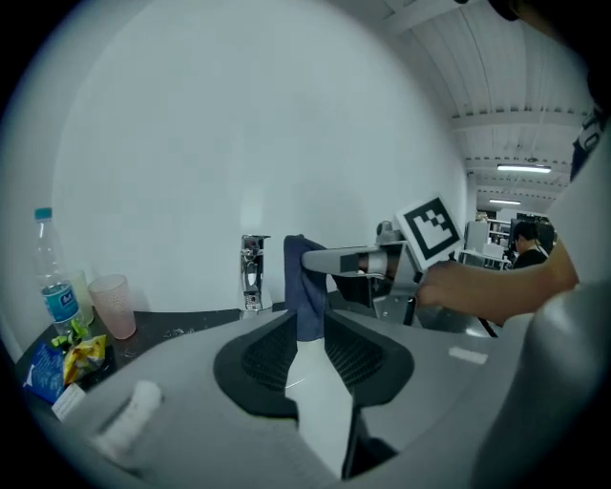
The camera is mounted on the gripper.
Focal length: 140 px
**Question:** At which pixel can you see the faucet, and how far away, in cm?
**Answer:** (253, 272), 25.1 centimeters

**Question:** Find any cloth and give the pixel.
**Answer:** (304, 287)

